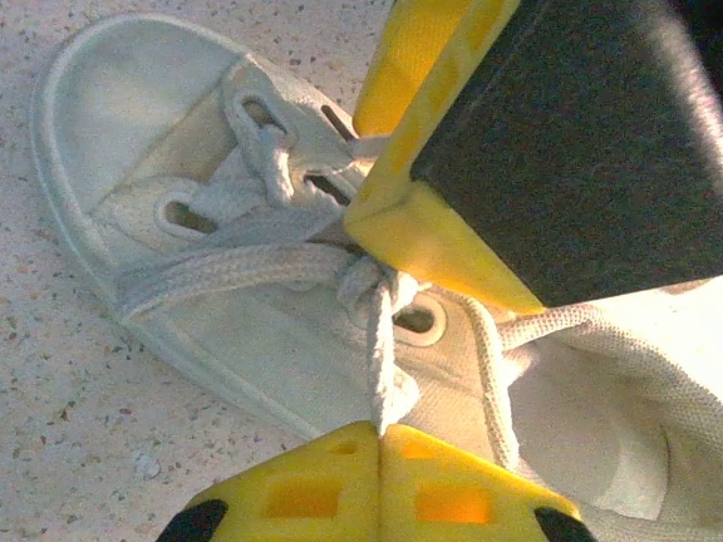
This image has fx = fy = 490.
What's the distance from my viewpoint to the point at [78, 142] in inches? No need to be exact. Approximately 5 inches.
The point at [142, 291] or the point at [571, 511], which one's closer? The point at [571, 511].
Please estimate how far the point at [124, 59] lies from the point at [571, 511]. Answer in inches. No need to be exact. Approximately 6 inches.
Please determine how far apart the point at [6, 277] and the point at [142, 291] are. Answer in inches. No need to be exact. Approximately 3 inches.
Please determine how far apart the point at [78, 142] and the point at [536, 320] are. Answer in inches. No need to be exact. Approximately 5 inches.
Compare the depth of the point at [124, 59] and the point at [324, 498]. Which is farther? The point at [124, 59].
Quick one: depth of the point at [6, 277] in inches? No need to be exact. Approximately 7 inches.
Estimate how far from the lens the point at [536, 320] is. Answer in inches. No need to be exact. Approximately 4 inches.
